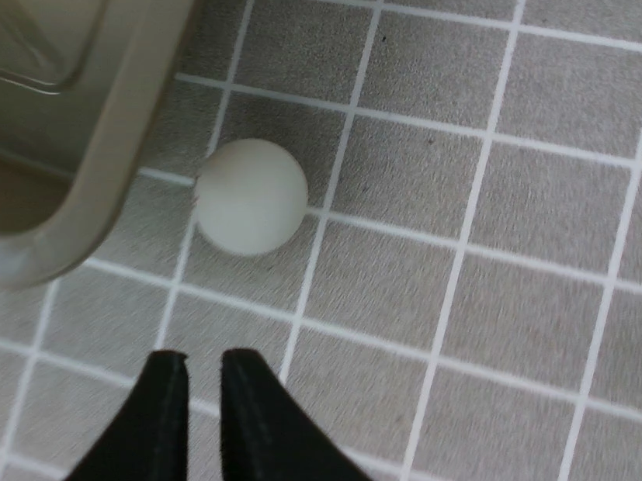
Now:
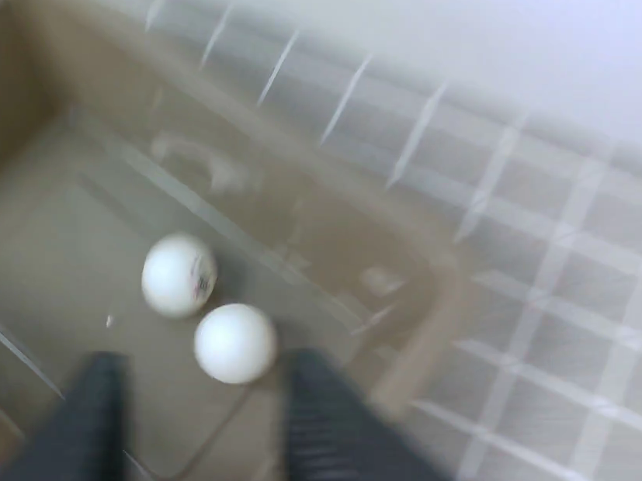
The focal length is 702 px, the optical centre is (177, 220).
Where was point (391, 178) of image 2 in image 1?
out of view
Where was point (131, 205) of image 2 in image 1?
out of view
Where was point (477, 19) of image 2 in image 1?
out of view
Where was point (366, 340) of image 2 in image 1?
out of view
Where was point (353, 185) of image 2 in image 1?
out of view
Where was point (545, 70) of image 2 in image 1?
out of view
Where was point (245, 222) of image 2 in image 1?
out of view
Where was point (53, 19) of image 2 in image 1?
out of view
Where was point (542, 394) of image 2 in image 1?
out of view
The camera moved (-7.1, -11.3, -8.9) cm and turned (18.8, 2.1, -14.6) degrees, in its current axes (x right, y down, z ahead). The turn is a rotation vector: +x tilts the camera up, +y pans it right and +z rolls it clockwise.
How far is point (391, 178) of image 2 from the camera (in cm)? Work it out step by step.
In image 1: out of view, so can't triangulate
Depth ≈ 44.8 cm
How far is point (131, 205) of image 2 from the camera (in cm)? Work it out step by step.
In image 1: out of view, so can't triangulate
Depth ≈ 45.4 cm
